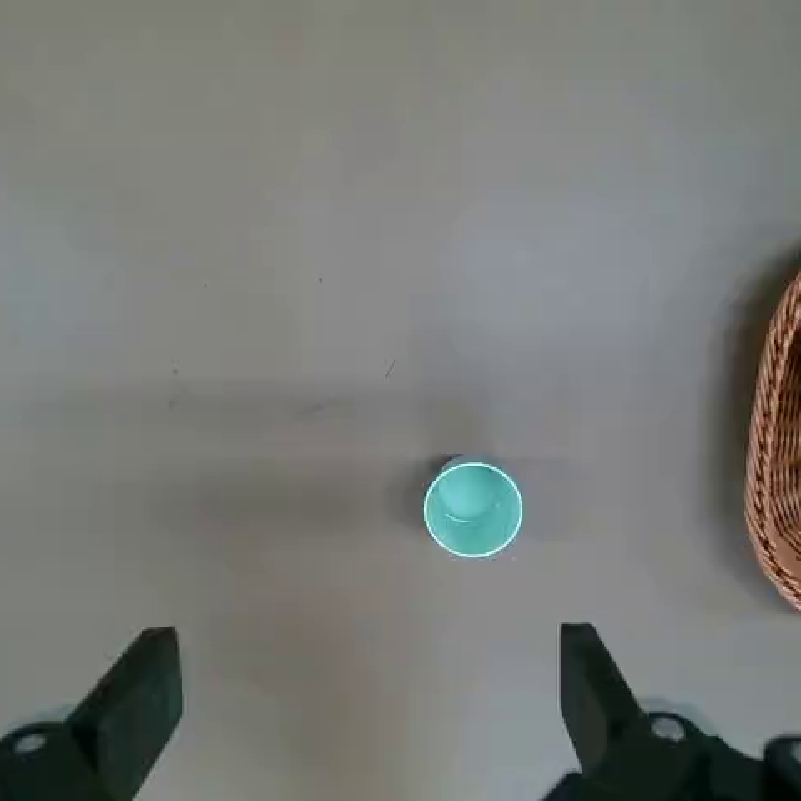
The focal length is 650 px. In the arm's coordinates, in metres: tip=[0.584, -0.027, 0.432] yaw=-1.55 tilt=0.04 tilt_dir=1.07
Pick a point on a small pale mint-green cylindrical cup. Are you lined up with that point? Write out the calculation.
Small pale mint-green cylindrical cup: pixel (473, 504)
Spot straight below the gripper: (421, 418)
Offset right in the picture ≈ 0.045 m
Offset up in the picture ≈ -0.075 m
Picture right, in the arm's axes = (cos(yaw), sin(yaw)) = (cos(-1.55), sin(-1.55)) = (0.021, -1.000)
Picture up, in the arm's axes = (-sin(yaw), cos(yaw)) = (1.000, 0.021)
Move = offset right × picture right + offset up × picture up = 0.045 × (0.021, -1.000) + (-0.075) × (1.000, 0.021) = (-0.074, -0.047) m
Goal = tip + move = (0.584, -0.027) + (-0.074, -0.047) = (0.510, -0.074) m
Length of the move = √((-0.074)² + (-0.047)²) = 0.088 m
Lined up (within 0.02 m)? 0.088 ≥ 0.02, so no
